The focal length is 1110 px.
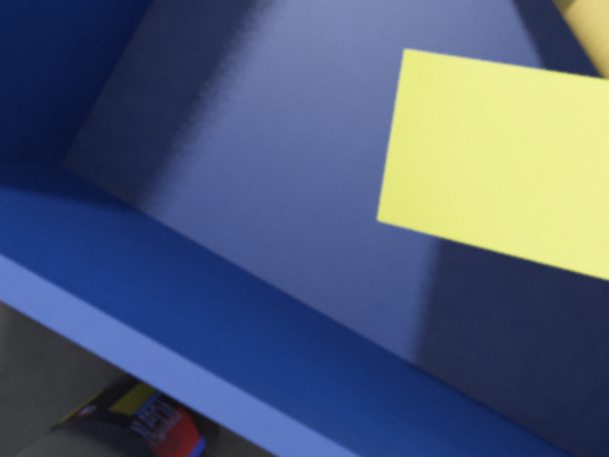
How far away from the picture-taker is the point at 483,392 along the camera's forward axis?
511mm

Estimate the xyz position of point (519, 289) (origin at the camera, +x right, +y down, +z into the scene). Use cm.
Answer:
(9.9, 2.8, 50.7)

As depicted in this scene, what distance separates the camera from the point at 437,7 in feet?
1.654

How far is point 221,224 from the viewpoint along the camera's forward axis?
1.692 ft

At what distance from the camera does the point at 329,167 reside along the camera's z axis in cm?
51.1

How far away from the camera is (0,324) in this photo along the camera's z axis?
52.8cm

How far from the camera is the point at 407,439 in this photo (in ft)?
1.147

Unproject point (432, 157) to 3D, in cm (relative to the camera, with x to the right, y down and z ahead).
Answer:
(4.2, -2.3, 36.3)

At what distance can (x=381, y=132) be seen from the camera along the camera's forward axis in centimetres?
50.9

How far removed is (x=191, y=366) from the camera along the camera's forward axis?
29.9 centimetres

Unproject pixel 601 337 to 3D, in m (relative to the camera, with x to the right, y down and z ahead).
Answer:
(0.137, 0.051, 0.506)

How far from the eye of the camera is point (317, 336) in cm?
44.6
